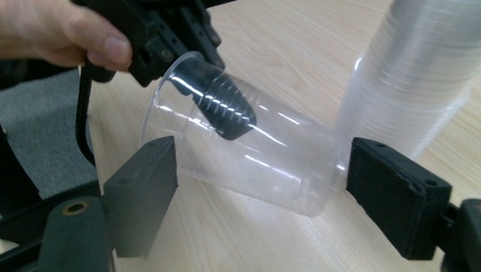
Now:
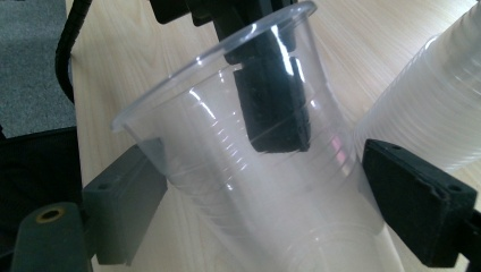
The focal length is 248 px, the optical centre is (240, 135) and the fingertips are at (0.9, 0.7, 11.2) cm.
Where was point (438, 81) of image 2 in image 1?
[367, 91]
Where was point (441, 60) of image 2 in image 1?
[367, 74]
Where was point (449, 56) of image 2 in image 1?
[371, 71]
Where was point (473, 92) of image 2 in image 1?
[399, 97]
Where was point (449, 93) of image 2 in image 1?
[380, 99]
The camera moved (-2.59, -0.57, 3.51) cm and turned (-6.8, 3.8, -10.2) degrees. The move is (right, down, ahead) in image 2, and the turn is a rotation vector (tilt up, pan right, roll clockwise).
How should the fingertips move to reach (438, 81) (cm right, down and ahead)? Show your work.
Match in image 1: (367, 91)
Lens distortion: small
Without the rotation = (367, 91) rotated by (6.8, -3.8, 10.2) degrees = (358, 84)
Disparity in x = 358 - 438 = -80 px
Pixels from centre = 358 - 240 = 118 px
Depth = (focal length × move right - pixels from centre × move ahead) / disparity = (248 × (-2.59) - 118 × 3.51) / (-80) = (-642.32 - 414.18) / (-80) = -1056.5 / (-80) = 13.2 cm
Right of the camera ≈ 10.7 cm
Down from the camera ≈ -3.0 cm
From the fingertips = (right, down, depth) - fingertips = (10.7, -3.0, 13.2) - (0.9, 0.7, 11.2) = (9.8, -3.7, 2.0) cm
Between the fingers? no
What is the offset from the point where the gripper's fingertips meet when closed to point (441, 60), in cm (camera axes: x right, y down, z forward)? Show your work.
Match in image 1: (367, 74)
Lens distortion: small
Without the rotation = (367, 74) rotated by (6.8, -3.8, 10.2) degrees = (362, 67)
Disparity in x = 362 - 441 = -79 px
Pixels from centre = 362 - 240 = 122 px
Depth = (focal length × move right - pixels from centre × move ahead) / disparity = (248 × (-2.59) - 122 × 3.51) / (-79) = (-642.32 - 428.22) / (-79) = -1070.54 / (-79) = 13.6 cm
Right of the camera ≈ 11.2 cm
Down from the camera ≈ -4.1 cm
From the fingertips = (right, down, depth) - fingertips = (11.2, -4.1, 13.6) - (0.9, 0.7, 11.2) = (10.3, -4.8, 2.4) cm
Between the fingers? no
